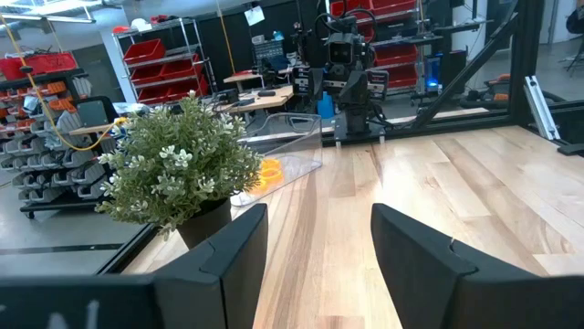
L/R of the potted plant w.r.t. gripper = left
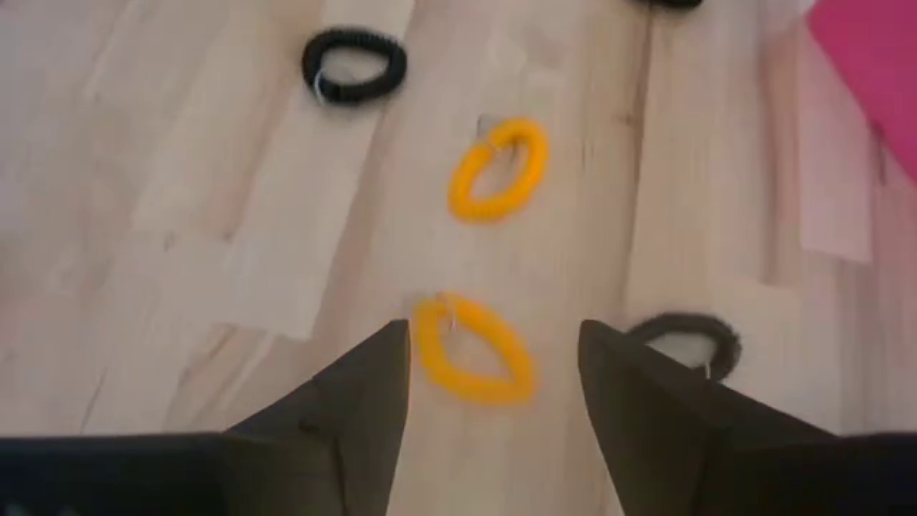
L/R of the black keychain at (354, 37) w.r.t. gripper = left
